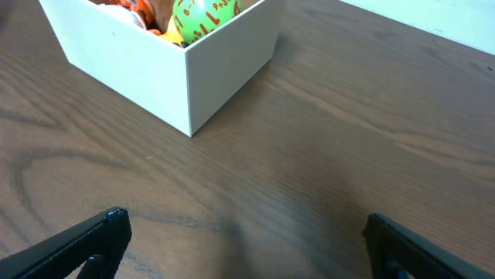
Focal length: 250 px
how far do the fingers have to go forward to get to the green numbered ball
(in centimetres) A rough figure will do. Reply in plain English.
16 cm in the pointing direction.
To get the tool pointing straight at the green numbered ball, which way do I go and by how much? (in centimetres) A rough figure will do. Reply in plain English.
4 cm left and 8 cm up should do it.
